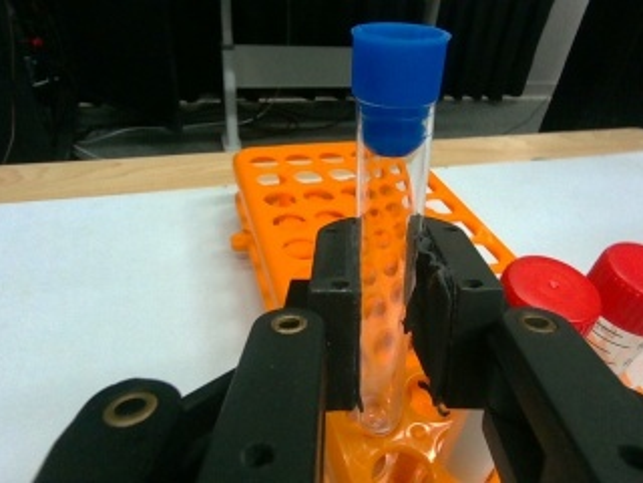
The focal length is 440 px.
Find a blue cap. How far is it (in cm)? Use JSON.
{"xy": [400, 49], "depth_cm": 5.9}
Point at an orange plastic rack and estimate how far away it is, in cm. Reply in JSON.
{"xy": [296, 180], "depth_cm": 26.3}
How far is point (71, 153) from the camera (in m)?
1.50
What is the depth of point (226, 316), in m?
0.23
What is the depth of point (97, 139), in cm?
165.1
